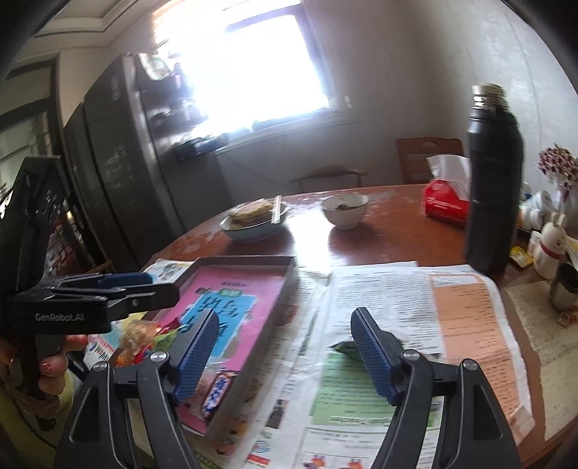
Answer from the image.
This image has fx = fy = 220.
The real width of the small white bowl at 346,219 is roughly 94 millimeters.
